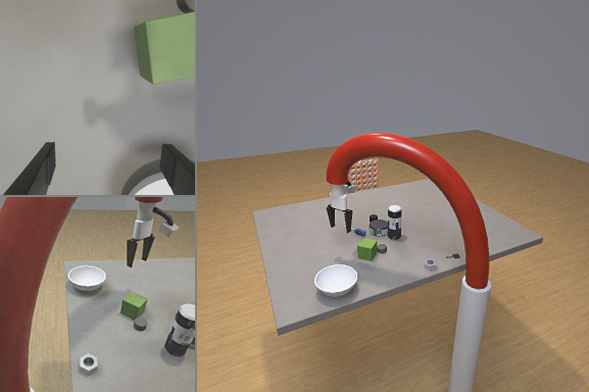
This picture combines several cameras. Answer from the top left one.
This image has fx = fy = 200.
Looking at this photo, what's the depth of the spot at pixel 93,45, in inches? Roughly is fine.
9in from the camera.
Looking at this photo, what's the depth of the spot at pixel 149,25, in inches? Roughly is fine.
7in from the camera.
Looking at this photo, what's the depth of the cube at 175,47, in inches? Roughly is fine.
7in from the camera.
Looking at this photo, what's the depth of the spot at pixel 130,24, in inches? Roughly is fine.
9in from the camera.
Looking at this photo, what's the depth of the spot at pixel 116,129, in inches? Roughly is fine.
10in from the camera.
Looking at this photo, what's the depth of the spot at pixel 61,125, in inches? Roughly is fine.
10in from the camera.
